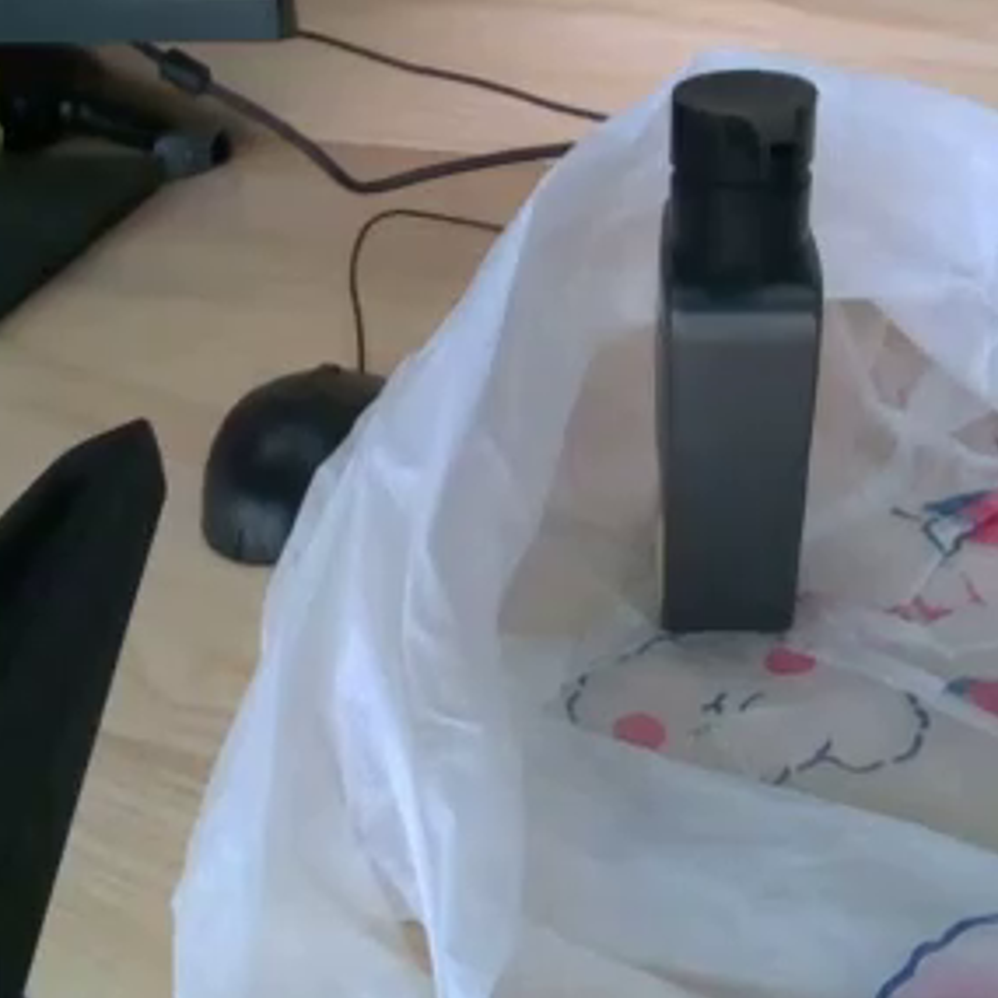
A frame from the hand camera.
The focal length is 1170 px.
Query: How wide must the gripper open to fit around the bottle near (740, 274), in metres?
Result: Around 0.034 metres, I'd say.
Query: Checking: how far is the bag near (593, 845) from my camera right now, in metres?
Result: The camera is 0.249 metres from the bag near (593, 845).
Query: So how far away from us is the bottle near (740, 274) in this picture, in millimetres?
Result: 256 millimetres from the camera.
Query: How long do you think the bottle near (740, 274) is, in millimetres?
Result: Probably 136 millimetres.
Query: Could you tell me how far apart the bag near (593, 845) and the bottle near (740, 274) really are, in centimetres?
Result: The distance is about 12.8 centimetres.
